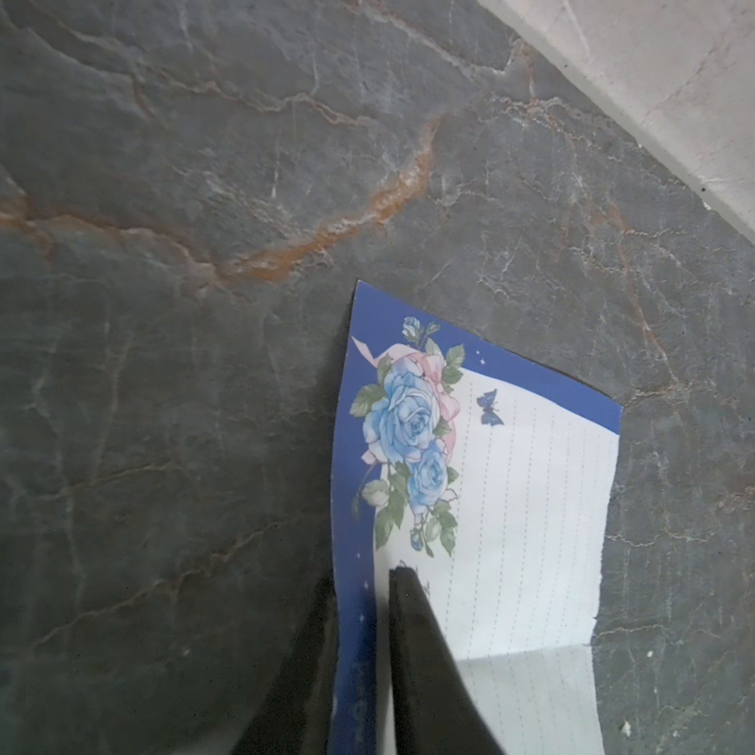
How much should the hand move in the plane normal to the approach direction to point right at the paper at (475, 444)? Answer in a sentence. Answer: The lateral and vertical move bringing the gripper in line with the paper is 3.2 centimeters right and 1.2 centimeters up.
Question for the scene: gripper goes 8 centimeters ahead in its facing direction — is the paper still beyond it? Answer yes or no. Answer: no
